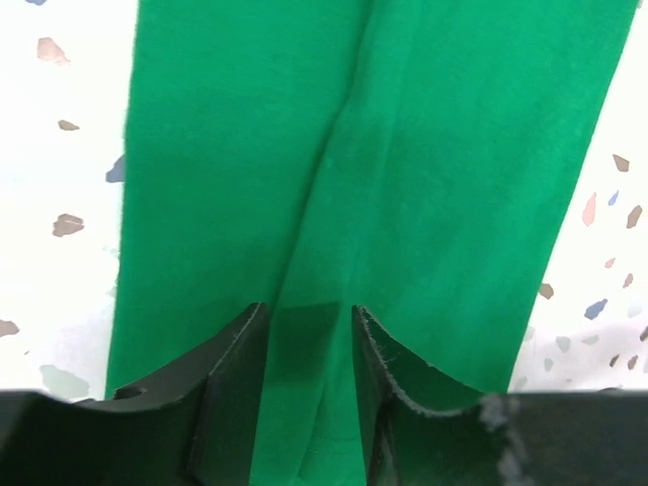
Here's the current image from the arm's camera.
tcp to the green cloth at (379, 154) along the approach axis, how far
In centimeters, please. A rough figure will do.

5 centimeters

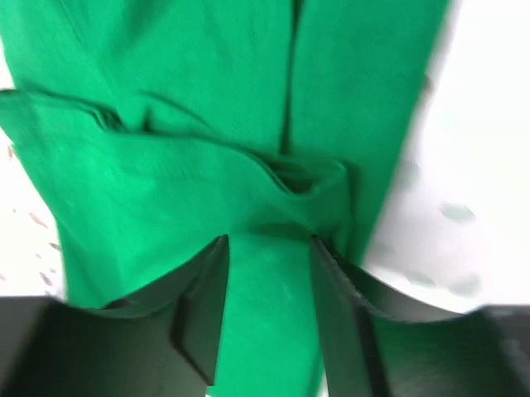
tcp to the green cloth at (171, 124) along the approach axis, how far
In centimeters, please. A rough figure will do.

5 centimeters

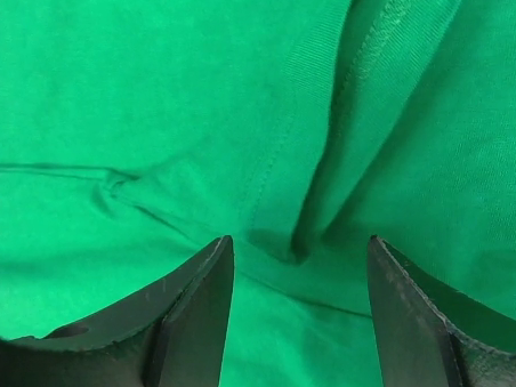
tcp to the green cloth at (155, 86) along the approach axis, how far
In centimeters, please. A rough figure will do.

6 centimeters

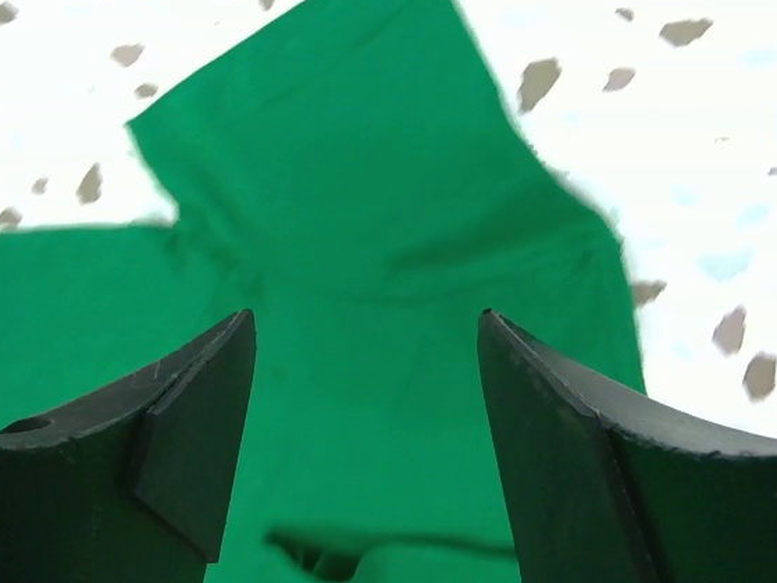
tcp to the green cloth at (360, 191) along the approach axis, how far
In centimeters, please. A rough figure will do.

10 centimeters

